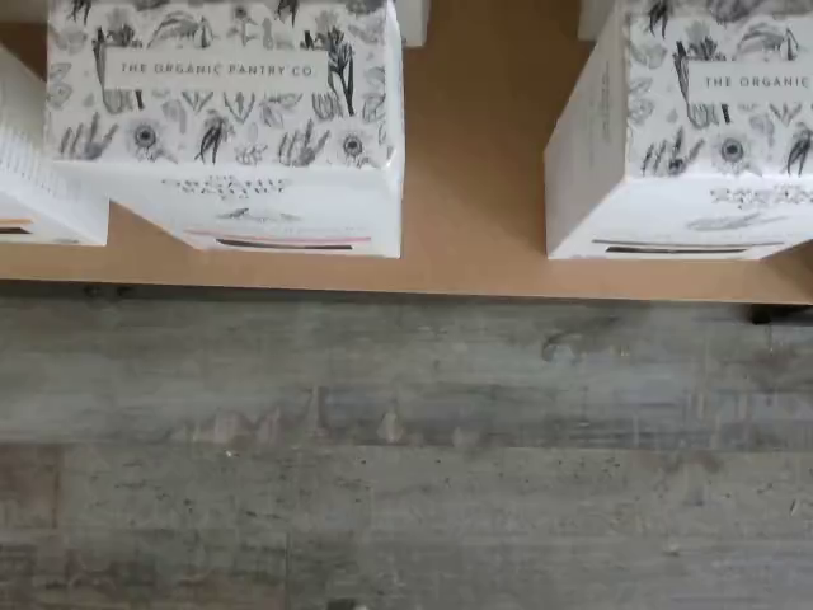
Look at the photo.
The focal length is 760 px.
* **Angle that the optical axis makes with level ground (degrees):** 85
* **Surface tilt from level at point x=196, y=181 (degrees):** 85
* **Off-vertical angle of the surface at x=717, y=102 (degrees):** 89
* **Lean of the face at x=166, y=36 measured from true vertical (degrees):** 87
